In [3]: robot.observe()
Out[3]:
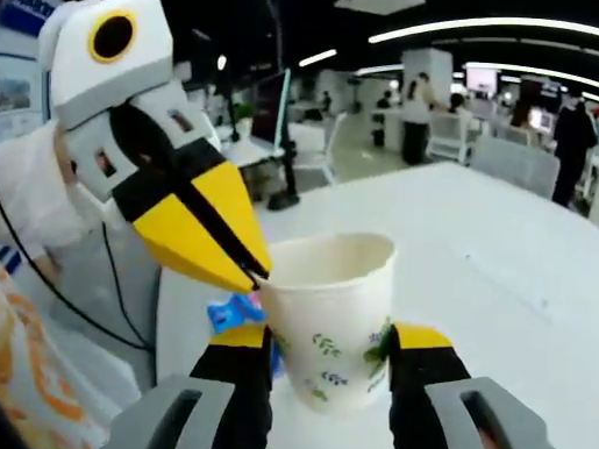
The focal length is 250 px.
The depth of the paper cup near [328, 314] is 8.0 cm.
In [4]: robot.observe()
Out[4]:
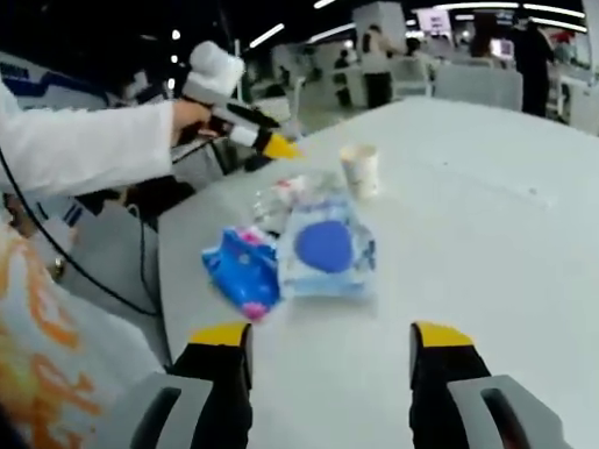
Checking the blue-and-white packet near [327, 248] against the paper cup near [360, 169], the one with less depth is the blue-and-white packet.
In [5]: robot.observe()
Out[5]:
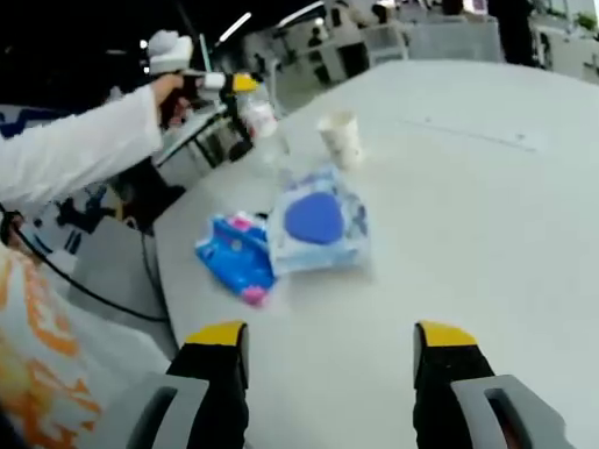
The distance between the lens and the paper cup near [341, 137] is 36.8 cm.
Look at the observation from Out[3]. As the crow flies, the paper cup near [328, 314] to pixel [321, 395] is 4.9 cm.
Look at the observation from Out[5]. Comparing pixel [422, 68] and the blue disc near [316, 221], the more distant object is pixel [422, 68].
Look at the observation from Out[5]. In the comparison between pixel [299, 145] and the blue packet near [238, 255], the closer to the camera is the blue packet near [238, 255].
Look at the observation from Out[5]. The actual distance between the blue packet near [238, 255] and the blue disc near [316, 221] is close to 11.2 cm.
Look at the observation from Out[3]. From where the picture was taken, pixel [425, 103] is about 265.5 cm away.
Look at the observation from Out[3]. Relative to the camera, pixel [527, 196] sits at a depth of 59.7 cm.
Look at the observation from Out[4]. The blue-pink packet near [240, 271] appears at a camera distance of 31.5 cm.
